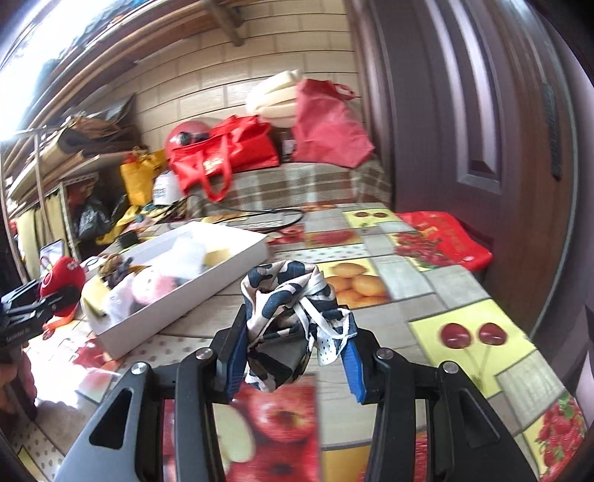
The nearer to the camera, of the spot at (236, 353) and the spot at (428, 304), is the spot at (236, 353).
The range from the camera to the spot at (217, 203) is 79.2 centimeters.
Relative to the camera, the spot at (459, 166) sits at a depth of 54.3 centimeters.
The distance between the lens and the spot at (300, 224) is 54.0 centimeters.
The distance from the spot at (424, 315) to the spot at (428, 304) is 2.0 centimeters.
